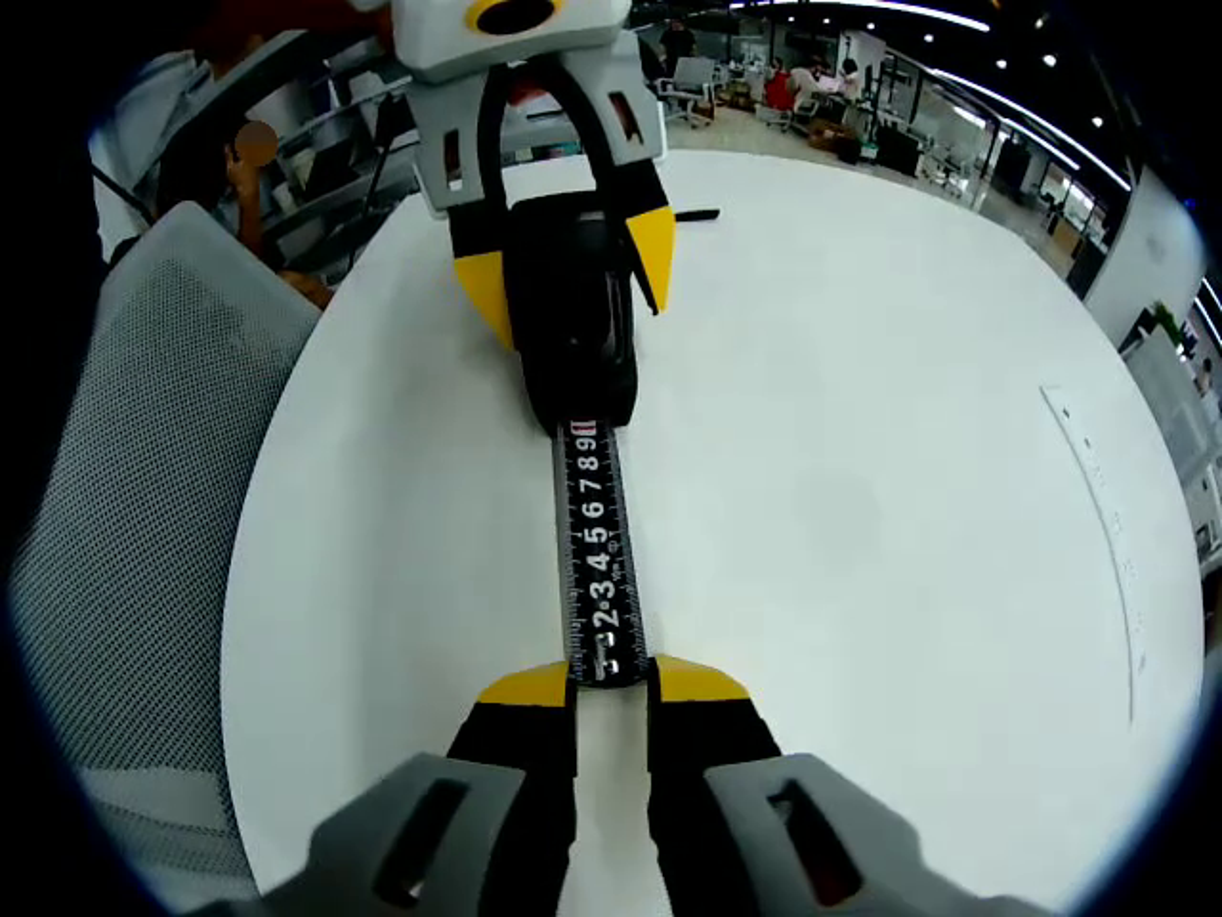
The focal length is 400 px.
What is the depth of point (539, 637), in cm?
13.1
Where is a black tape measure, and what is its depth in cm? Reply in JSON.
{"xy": [608, 658], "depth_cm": 11.2}
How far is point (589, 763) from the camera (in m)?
0.108
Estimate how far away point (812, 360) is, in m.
0.191
